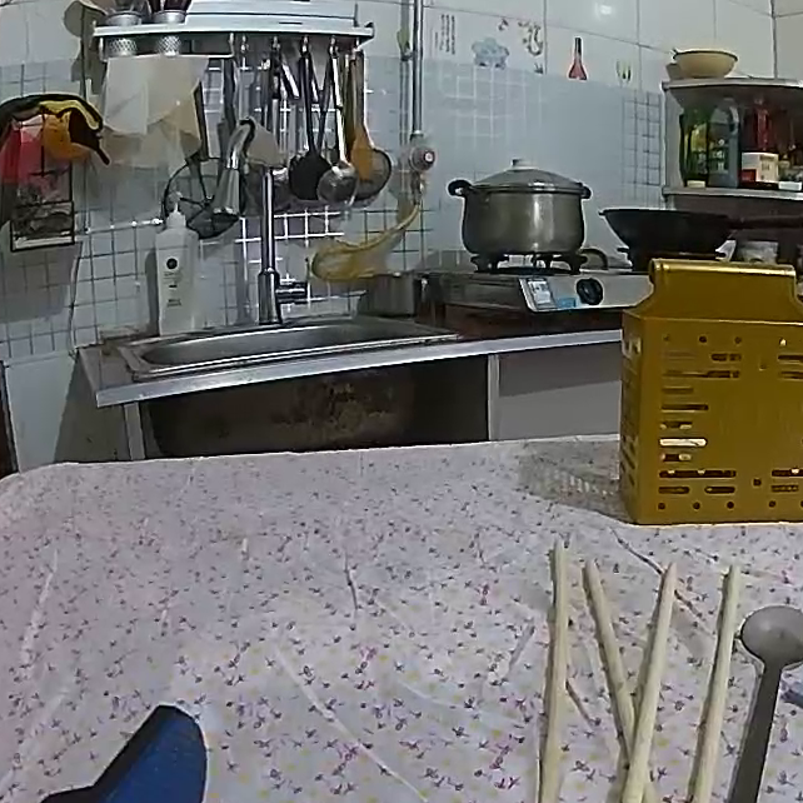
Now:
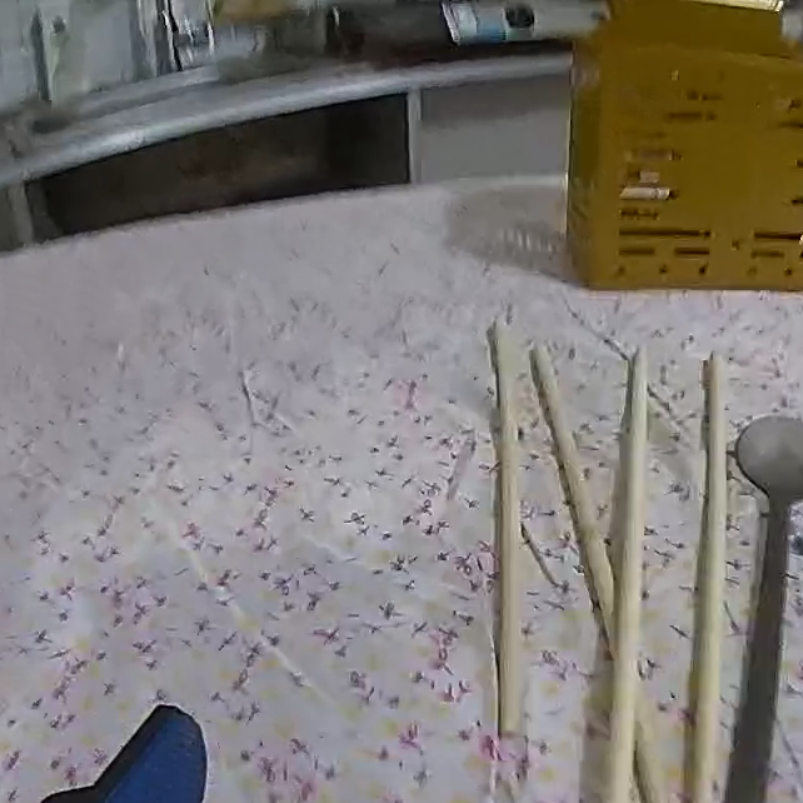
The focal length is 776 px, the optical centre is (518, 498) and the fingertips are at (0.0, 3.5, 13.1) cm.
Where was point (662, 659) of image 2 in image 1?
[669, 768]
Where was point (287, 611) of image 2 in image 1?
[379, 728]
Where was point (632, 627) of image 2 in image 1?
[645, 745]
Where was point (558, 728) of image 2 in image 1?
out of view
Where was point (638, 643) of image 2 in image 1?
[650, 756]
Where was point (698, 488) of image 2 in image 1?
[709, 659]
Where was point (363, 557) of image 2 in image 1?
[441, 697]
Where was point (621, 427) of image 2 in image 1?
[651, 619]
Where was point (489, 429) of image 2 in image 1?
[546, 619]
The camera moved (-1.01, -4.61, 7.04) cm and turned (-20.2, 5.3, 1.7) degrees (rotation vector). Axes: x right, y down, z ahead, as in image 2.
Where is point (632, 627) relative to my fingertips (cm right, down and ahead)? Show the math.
In image 1: (645, 745)
Lens distortion: small
Corrected for the turn = (645, 745) rotated by (20.2, -5.3, -1.7) degrees = (570, 460)
Parallax in y = 460 - 627 = -167 px
Pixels from centre = 460 - 498 = -38 px
Depth = (focal length * move down - pixels from centre * move ahead) / parallax = (776 * (-4.61) - (-38) * 7.04) / (-167) = (-3577.36 - (-267.52)) / (-167) = -3309.84 / (-167) = 19.8 cm
Right of the camera = (x - centre x) * depth / focal length = (632 - 518) * 19.8 / 776 = 2.9 cm
Down from the camera = (y - centre y) * depth / focal length = (627 - 498) * 19.8 / 776 = 3.3 cm
From the fingertips = (right, down, depth) - fingertips = (2.9, 3.3, 19.8) - (0.0, 3.5, 13.1) = (2.9, -0.2, 6.7) cm
Between the fingers? no
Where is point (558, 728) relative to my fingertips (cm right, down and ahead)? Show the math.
In image 1: out of view, so can't triangulate
Depth by eye ≈ 19.1 cm
Right of the camera ≈ 1.0 cm
Down from the camera ≈ 5.9 cm
From the fingertips = (right, down, depth) - fingertips = (1.0, 5.9, 19.1) - (0.0, 3.5, 13.1) = (1.0, 2.4, 6.0) cm
Between the fingers? no
